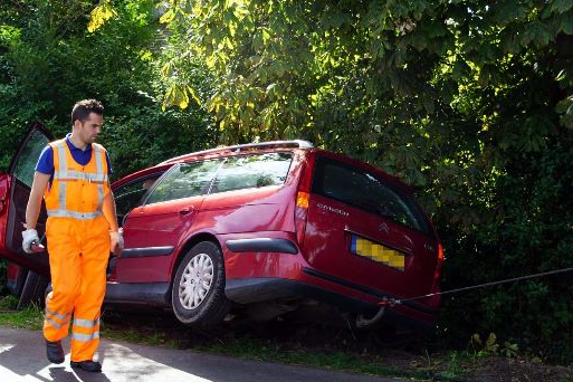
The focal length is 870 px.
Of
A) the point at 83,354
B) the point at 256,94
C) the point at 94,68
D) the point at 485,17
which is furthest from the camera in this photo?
the point at 94,68

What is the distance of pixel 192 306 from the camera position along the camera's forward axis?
6983 millimetres

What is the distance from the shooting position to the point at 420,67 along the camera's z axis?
7908 millimetres

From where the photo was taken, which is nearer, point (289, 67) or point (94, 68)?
point (289, 67)

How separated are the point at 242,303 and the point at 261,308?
399 mm

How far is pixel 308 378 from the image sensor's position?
20.3 feet

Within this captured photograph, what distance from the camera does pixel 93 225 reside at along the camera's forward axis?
19.5ft

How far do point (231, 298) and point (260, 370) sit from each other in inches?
23.0

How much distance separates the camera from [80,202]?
5866 mm

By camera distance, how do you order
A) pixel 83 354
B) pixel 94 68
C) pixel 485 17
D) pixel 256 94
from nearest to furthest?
pixel 83 354 < pixel 485 17 < pixel 256 94 < pixel 94 68

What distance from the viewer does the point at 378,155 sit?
8.41 meters

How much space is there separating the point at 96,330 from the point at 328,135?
155 inches

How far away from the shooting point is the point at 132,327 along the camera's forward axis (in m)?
8.51

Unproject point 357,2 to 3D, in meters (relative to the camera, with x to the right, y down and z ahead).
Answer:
(0.64, -1.68, 7.79)

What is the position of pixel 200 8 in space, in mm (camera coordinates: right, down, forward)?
(-853, -1810, 8625)

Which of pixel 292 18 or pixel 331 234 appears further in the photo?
pixel 292 18

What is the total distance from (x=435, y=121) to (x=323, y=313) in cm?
237

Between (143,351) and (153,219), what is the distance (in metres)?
1.33

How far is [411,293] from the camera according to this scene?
6.95 m

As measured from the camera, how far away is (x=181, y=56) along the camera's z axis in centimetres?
949

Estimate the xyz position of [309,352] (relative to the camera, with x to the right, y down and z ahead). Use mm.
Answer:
(200, 1378, 7426)

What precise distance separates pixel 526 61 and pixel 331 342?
325 centimetres

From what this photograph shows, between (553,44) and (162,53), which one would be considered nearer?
(553,44)
